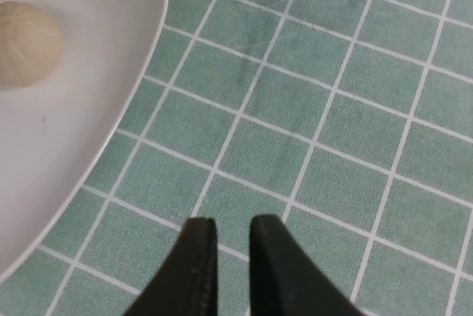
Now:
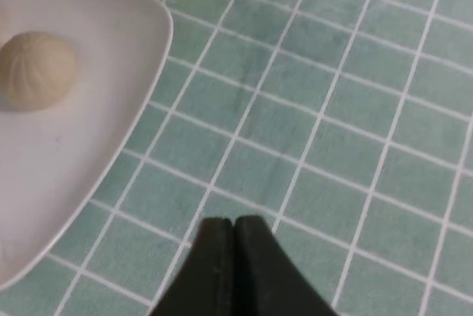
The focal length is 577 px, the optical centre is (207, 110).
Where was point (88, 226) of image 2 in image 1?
[79, 217]
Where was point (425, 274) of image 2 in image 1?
[453, 264]
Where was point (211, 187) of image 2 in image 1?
[215, 170]
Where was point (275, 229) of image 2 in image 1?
[286, 217]
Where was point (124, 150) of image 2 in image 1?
[118, 130]
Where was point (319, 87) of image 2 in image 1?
[333, 58]
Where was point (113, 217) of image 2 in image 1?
[108, 204]
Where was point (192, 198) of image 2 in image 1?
[194, 183]
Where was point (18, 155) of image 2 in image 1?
[0, 139]
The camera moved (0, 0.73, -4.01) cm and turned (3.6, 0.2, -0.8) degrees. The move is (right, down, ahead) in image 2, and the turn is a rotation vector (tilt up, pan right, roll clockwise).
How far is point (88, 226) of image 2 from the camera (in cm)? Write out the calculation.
Same point in image 1: (79, 217)
Lens distortion: small
Corrected for the turn = (79, 217) rotated by (-3.6, -0.2, 0.8) degrees = (73, 253)
Shift in y = 253 − 226 = 27 px
Pixels from centre = 253 − 110 = 143 px
Depth = (focal length × move down − pixels from centre × move ahead) / shift = (577 × 0.73 − 143 × (-4.01)) / 27 = (421.21 − (-573.43)) / 27 = 994.64 / 27 = 36.8 cm
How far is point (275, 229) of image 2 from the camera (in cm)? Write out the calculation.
Same point in image 1: (286, 217)
Lens distortion: small
Corrected for the turn = (286, 217) rotated by (-3.6, -0.2, 0.8) degrees = (283, 256)
Shift in y = 256 − 229 = 27 px
Pixels from centre = 256 − 110 = 146 px
Depth = (focal length × move down − pixels from centre × move ahead) / shift = (577 × 0.73 − 146 × (-4.01)) / 27 = (421.21 − (-585.46)) / 27 = 1006.67 / 27 = 37.3 cm
